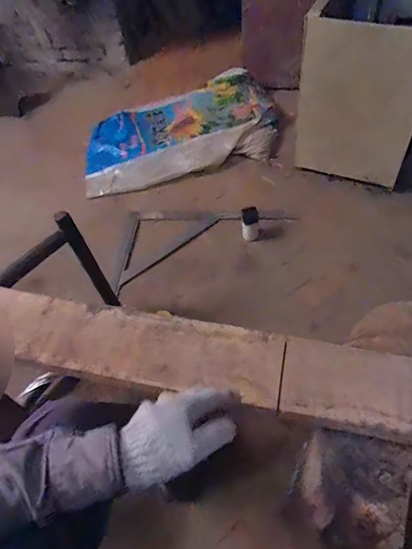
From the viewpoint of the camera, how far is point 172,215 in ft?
4.384

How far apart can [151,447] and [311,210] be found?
111.5 centimetres

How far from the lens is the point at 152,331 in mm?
632

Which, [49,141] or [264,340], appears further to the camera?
[49,141]

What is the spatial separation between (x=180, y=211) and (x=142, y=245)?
7.05 inches

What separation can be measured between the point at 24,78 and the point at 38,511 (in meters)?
1.005

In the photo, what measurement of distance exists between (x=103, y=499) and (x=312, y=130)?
1.253 m

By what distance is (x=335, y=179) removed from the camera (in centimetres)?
135.2

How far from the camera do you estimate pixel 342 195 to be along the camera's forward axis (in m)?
1.318

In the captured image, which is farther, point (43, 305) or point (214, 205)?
point (214, 205)

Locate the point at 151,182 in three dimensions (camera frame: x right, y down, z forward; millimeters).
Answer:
(-213, -361, 1501)

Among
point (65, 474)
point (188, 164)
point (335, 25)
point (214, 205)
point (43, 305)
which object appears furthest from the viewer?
point (188, 164)

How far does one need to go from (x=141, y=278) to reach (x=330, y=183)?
74.2 cm

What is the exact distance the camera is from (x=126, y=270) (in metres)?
1.241

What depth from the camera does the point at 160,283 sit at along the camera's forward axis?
4.365ft

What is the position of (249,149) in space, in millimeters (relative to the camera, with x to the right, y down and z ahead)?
(164, -471, 1447)

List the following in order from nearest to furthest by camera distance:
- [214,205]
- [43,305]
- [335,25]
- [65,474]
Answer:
[65,474] < [43,305] < [335,25] < [214,205]

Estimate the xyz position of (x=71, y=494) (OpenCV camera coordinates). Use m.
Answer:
(-0.123, 0.203, 0.354)

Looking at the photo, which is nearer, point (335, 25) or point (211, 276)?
point (335, 25)

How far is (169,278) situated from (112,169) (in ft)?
1.659

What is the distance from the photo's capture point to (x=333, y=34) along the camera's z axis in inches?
39.27

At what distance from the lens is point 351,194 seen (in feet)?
4.290

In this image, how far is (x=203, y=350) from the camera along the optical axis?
1.960ft
